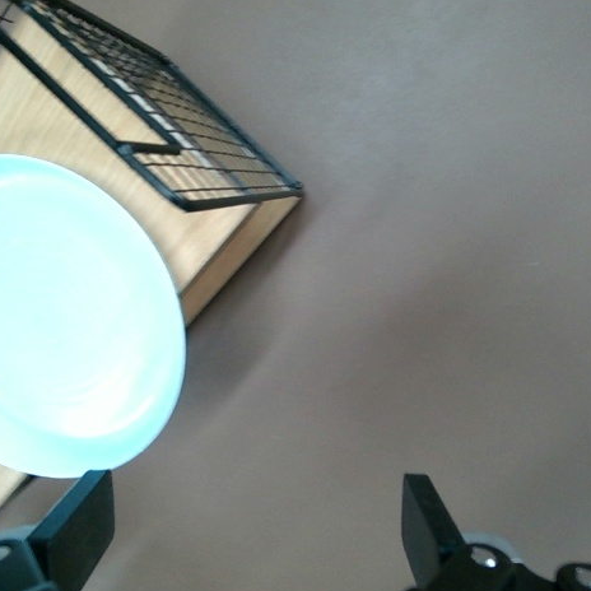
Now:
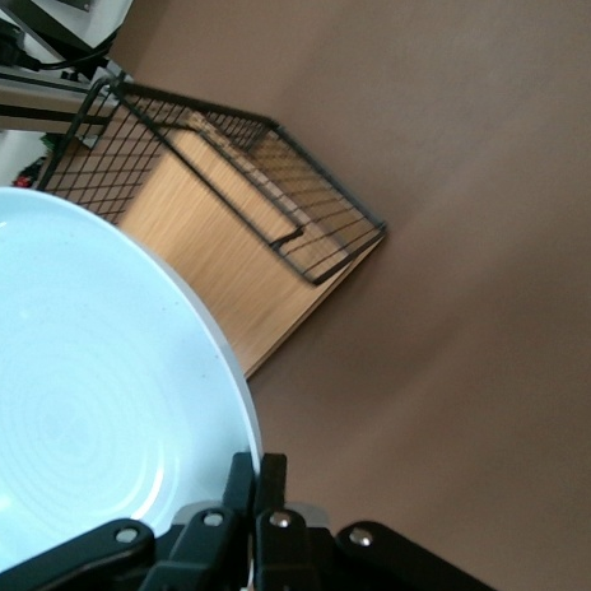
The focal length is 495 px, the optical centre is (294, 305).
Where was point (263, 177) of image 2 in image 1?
[128, 88]
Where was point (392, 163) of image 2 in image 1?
[306, 112]
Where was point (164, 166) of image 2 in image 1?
[0, 73]
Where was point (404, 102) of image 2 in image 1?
[319, 38]
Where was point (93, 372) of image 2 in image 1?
out of view
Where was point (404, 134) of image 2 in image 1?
[319, 77]
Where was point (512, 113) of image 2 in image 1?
[441, 54]
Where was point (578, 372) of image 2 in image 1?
[514, 352]
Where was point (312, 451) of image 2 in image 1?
[220, 457]
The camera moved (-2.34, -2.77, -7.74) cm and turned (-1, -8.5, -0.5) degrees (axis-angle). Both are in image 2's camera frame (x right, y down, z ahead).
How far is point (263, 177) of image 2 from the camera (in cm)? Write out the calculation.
Match in image 1: (128, 88)
Lens distortion: small
With the camera's turn undone = (128, 88) rotated by (1, 8.5, 0.5) degrees = (207, 85)
Disparity in y = 85 - 177 = -92 px
Pixels from centre = 85 - 305 = -220 px
Depth = (focal length × move down - pixels from centre × move ahead) / disparity = (495 × (-2.77) - (-220) × (-7.74)) / (-92) = (-1371.15 - 1702.8) / (-92) = -3073.95 / (-92) = 33.4 cm
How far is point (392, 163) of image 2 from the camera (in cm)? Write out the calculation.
Match in image 1: (306, 112)
Lens distortion: small
With the camera's turn undone = (306, 112) rotated by (1, 8.5, 0.5) degrees = (382, 99)
Disparity in y = 99 - 163 = -64 px
Pixels from centre = 99 - 305 = -206 px
Depth = (focal length × move down - pixels from centre × move ahead) / disparity = (495 × (-2.77) - (-206) × (-7.74)) / (-64) = (-1371.15 - 1594.44) / (-64) = -2965.59 / (-64) = 46.3 cm
